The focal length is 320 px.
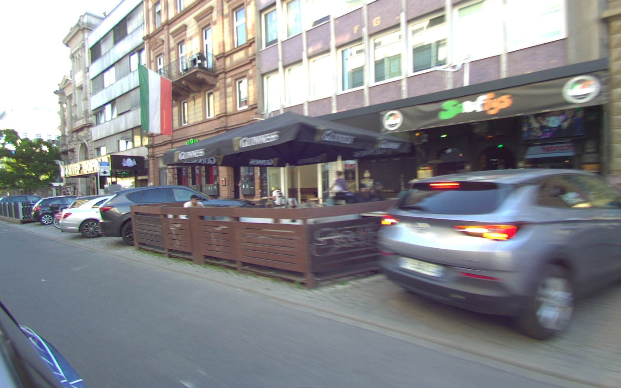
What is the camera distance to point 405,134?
1052 centimetres

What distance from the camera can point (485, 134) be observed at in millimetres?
9111

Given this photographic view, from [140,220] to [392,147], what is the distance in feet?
20.7

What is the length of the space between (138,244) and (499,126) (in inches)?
403

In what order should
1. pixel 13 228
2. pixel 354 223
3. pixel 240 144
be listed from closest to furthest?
pixel 354 223 → pixel 240 144 → pixel 13 228

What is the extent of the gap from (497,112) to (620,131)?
3.05 m

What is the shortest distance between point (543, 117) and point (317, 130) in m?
6.99

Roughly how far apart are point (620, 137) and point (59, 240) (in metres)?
17.1

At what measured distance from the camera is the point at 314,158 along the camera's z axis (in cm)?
940

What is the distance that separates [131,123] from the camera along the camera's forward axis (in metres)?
25.7

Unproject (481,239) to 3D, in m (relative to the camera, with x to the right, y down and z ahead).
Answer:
(1.56, 0.40, 2.87)

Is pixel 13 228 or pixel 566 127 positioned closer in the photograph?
pixel 566 127

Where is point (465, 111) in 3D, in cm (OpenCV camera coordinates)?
(392, -194, 792)

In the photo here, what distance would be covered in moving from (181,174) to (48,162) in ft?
135

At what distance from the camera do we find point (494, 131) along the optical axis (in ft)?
29.7

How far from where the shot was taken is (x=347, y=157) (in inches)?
343

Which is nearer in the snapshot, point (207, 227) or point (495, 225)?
point (495, 225)

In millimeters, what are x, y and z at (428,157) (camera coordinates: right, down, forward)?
(4129, -1158, 10889)

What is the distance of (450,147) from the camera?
10370mm

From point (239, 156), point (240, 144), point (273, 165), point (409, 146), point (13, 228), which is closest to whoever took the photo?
point (240, 144)

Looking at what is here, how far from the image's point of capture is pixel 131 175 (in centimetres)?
2646

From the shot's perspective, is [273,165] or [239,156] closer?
[239,156]

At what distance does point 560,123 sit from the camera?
817 cm
